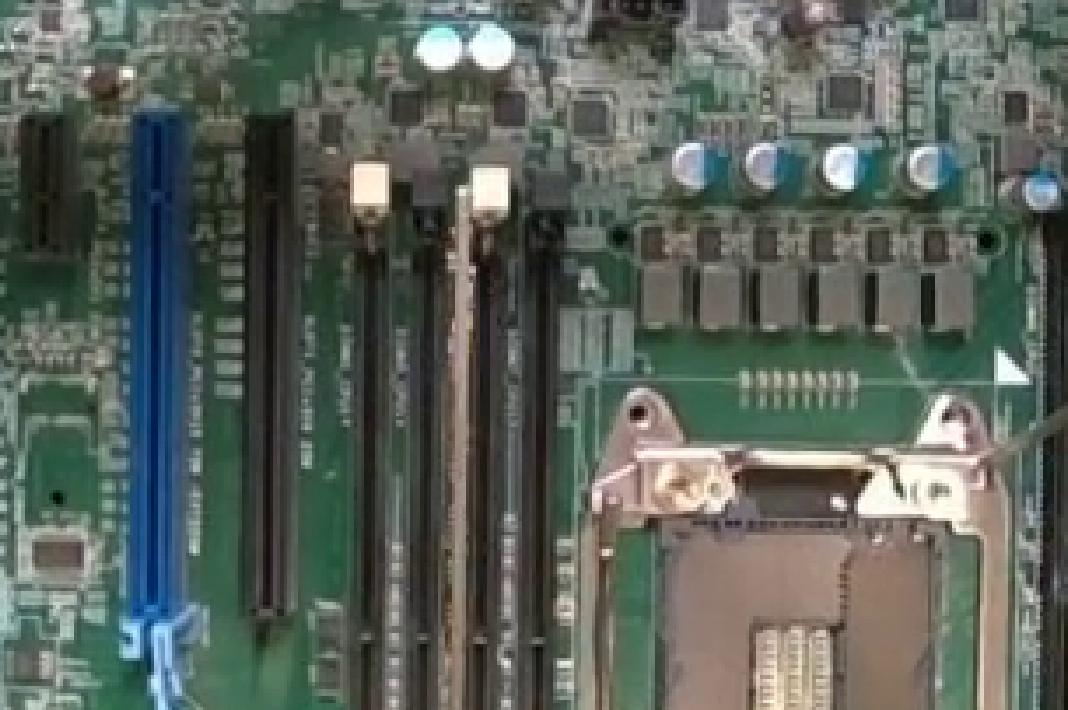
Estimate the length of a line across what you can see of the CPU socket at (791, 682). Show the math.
True size ≈ 7.8 cm
Edge pixels: (579, 682), (1010, 682)
Size in the image = 1010 − 579 = 431 px
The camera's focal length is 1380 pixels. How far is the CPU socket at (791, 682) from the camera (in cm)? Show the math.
Distance from the camera = focal length × true size ÷ size in the image = 1380 × 7.8 ÷ 431 = 25.0 cm
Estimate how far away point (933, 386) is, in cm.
25.0
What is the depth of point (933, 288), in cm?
24.4
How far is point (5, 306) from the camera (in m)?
0.256
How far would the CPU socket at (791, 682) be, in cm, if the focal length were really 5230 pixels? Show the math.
Distance from the camera = focal length × true size ÷ size in the image = 5230 × 7.8 ÷ 431 = 94.6 cm
